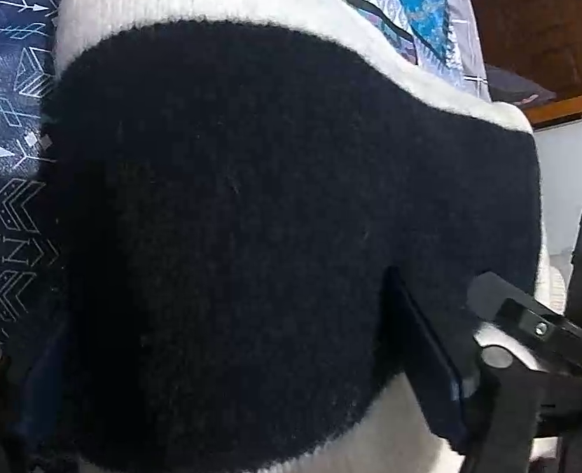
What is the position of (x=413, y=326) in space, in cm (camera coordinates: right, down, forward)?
(2.8, 2.1, 9.5)

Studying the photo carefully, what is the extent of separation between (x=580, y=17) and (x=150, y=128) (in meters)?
2.20

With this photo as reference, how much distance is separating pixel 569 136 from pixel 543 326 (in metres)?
1.31

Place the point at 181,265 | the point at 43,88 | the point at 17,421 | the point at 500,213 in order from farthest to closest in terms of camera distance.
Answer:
the point at 500,213 → the point at 43,88 → the point at 181,265 → the point at 17,421

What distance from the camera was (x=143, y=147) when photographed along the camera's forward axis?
83 millimetres

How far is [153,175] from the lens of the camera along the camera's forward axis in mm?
83

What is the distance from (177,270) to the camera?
8.4cm

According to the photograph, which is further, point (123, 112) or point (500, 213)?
point (500, 213)

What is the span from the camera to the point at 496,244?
0.16m

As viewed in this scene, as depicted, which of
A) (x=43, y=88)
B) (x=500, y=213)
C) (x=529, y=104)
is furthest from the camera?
(x=529, y=104)

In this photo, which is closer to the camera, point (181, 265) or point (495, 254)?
point (181, 265)

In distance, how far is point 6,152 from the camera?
102 millimetres

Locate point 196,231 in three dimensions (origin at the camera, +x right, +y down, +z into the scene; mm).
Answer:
(-19, -1, 85)

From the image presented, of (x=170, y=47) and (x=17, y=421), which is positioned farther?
(x=170, y=47)

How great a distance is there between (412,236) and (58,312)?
9.3cm

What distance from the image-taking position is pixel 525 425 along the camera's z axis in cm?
6.3

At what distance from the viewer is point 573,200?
1125 millimetres

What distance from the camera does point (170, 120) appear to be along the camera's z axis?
8.4 centimetres

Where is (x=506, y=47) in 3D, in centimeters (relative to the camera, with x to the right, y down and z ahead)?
(109.7, -87.0, 178.9)

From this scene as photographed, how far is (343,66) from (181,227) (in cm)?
5.9

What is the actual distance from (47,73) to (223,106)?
6.7 cm

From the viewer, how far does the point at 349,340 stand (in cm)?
9.8
